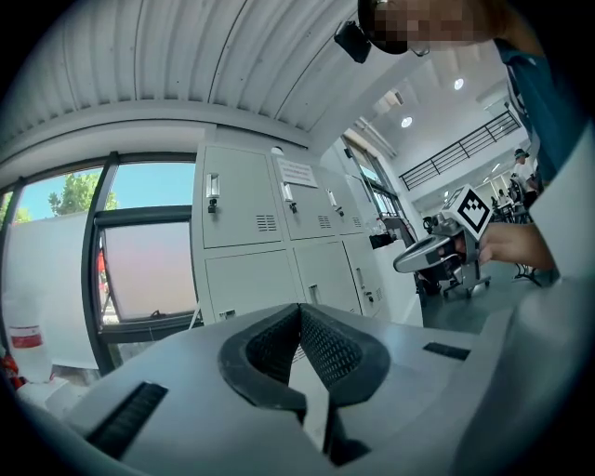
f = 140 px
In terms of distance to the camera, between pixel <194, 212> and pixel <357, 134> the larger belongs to pixel <357, 134>.
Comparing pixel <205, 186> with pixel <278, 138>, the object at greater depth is pixel <278, 138>.
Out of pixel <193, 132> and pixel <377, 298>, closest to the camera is pixel <377, 298>.
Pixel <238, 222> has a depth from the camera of 44 cm.
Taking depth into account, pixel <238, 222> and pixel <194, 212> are 14 cm apart.
